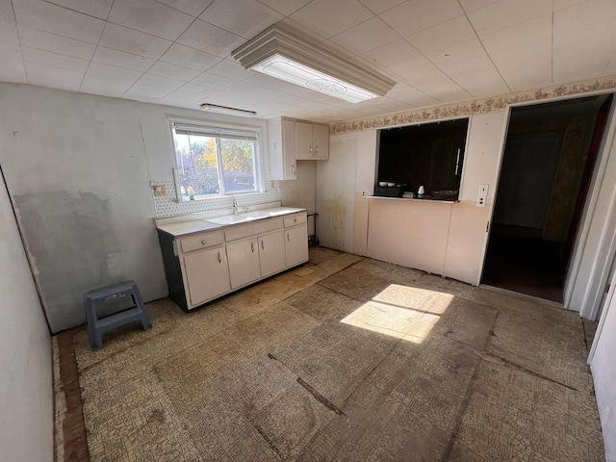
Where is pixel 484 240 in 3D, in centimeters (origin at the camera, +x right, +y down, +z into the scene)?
(215, 11, 296)

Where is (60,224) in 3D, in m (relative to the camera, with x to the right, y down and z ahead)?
(-2.30, -0.06, 2.25)

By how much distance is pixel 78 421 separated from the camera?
1514 millimetres

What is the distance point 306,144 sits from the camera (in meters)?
3.85

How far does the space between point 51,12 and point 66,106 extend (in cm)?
147

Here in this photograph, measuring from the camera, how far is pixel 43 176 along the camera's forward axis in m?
2.13

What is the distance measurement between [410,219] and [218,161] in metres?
2.84

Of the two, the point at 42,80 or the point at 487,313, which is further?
the point at 487,313

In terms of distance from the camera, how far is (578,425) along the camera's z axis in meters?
1.42

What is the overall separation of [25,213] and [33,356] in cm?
131

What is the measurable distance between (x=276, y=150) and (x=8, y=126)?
2.61m

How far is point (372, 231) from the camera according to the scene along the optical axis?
3984 millimetres

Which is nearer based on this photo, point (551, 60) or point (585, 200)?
point (551, 60)

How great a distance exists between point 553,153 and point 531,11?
481cm

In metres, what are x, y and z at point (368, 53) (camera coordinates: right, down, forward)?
(0.39, -1.16, 1.59)

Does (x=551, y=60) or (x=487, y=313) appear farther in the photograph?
(x=487, y=313)

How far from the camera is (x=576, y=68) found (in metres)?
1.90

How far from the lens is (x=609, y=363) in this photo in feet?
4.93

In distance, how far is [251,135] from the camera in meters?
3.55

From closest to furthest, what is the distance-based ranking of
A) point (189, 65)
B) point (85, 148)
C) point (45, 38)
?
1. point (45, 38)
2. point (189, 65)
3. point (85, 148)

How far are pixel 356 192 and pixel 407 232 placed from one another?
1042 millimetres

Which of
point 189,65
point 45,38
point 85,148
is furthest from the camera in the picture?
point 85,148

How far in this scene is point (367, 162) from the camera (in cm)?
380
